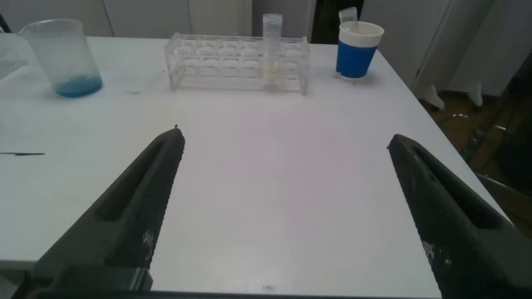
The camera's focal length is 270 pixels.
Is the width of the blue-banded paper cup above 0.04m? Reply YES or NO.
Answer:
YES
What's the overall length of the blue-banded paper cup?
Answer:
0.104m
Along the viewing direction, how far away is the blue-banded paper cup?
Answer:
0.453m
